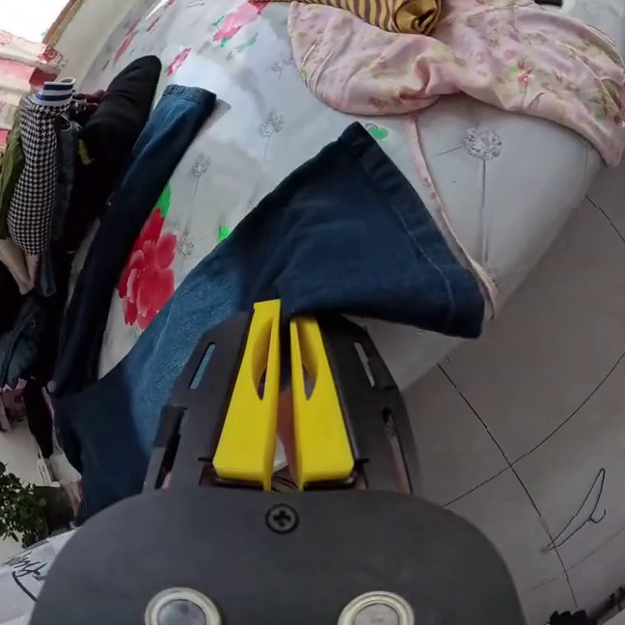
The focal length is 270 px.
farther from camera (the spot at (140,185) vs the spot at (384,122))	the spot at (140,185)
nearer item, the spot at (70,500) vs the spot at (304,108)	the spot at (304,108)
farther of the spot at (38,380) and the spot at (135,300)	the spot at (38,380)
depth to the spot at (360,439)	67 mm
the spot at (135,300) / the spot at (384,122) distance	459 mm
